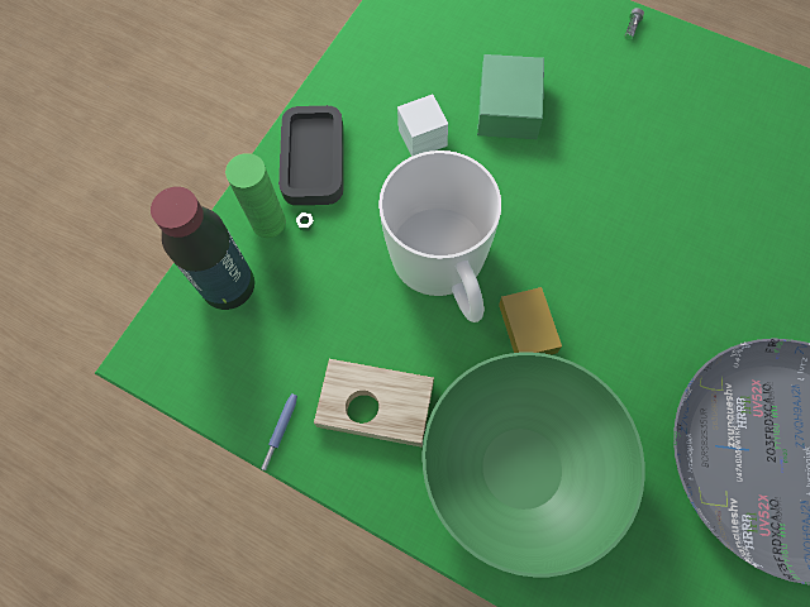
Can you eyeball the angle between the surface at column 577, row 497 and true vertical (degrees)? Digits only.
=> 56
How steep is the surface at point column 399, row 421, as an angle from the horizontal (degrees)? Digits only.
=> 0
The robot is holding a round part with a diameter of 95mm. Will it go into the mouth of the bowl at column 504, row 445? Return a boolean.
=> True
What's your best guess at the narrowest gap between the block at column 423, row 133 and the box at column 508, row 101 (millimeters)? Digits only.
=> 28
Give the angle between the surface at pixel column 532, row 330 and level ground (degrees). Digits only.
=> 0
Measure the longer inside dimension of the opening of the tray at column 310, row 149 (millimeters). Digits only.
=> 75
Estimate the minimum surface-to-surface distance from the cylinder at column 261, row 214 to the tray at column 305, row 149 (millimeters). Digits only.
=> 9
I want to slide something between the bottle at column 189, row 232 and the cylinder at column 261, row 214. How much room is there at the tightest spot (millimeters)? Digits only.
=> 27
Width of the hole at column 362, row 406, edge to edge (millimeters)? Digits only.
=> 25
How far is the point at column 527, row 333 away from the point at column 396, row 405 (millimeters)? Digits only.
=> 112
